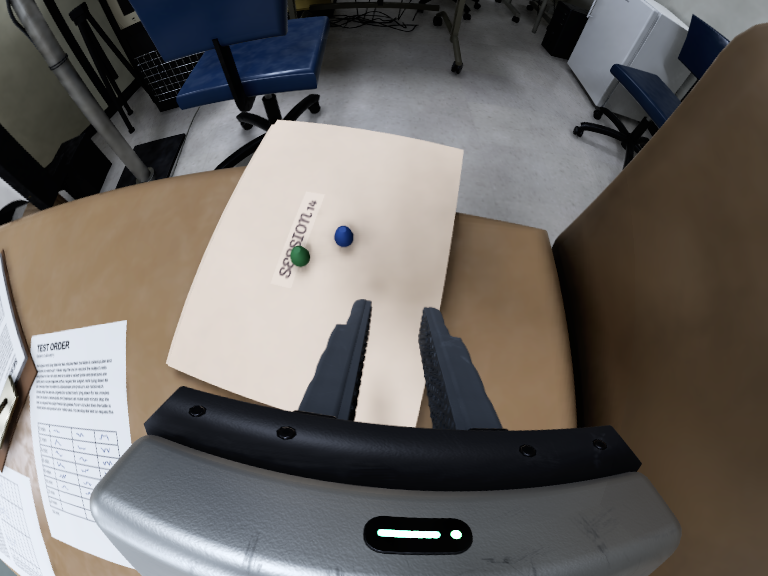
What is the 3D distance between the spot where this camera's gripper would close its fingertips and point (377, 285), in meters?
0.070

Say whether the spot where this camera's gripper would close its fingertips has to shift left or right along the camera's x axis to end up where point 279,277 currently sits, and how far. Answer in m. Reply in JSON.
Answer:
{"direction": "left", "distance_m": 0.099}

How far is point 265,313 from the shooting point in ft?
0.854

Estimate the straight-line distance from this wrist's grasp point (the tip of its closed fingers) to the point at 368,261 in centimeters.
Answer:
8.7

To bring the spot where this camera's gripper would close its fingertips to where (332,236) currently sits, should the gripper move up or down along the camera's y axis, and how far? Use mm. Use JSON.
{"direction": "up", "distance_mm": 68}

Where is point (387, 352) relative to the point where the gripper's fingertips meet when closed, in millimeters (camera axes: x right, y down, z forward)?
(-5, 31, 47)

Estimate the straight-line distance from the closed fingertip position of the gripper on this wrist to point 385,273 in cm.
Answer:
7.7

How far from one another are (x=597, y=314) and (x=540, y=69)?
2.305 m

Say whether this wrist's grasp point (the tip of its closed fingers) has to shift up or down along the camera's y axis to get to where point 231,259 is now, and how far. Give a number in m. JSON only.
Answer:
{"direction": "up", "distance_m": 0.048}

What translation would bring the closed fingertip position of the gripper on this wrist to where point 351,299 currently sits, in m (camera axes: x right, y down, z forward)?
(-0.035, -0.012, 0.060)

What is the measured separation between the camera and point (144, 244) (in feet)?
0.950

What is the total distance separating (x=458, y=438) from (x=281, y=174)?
0.310 m

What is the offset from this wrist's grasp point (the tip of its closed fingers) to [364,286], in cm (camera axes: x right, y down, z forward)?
(-2.4, -2.3, 6.4)

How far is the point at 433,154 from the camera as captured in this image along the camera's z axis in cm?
32.3

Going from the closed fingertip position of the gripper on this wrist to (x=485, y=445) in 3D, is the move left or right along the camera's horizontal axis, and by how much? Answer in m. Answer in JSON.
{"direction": "right", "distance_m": 0.017}

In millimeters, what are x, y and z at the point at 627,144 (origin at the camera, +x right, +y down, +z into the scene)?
(1378, -812, 1314)

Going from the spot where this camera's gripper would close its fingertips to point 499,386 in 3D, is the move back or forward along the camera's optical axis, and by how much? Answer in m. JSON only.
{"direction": "forward", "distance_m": 0.049}

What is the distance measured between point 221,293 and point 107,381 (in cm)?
17.3

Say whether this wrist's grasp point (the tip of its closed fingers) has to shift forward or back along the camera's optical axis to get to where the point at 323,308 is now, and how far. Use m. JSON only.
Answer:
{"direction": "forward", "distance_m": 0.057}

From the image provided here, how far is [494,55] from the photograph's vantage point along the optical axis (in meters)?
1.703
